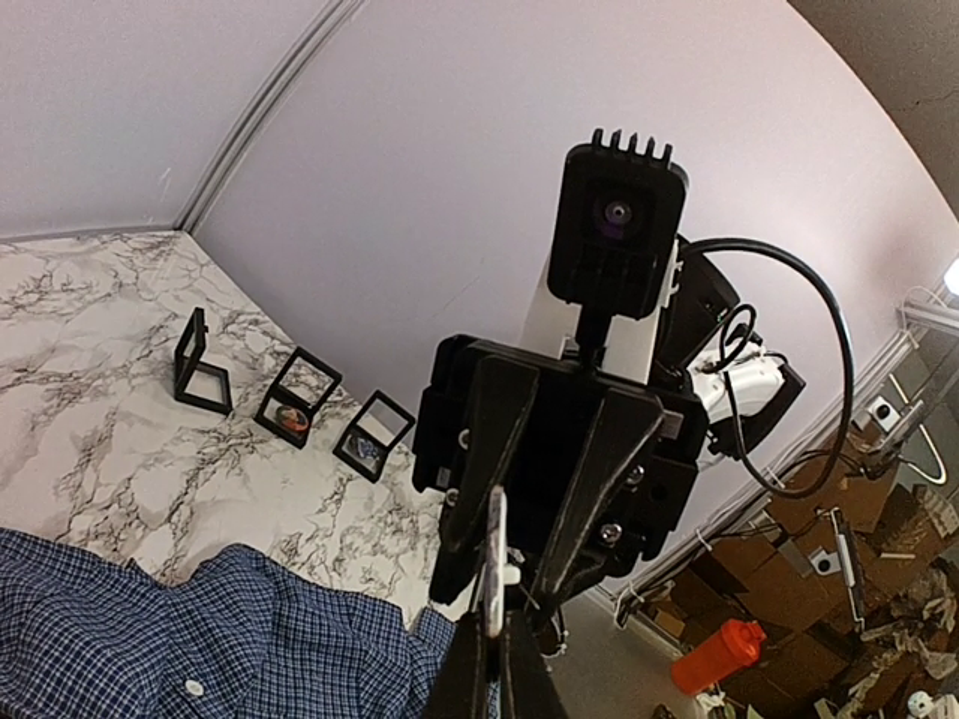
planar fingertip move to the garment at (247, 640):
left by 167mm and down by 200mm
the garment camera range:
285mm
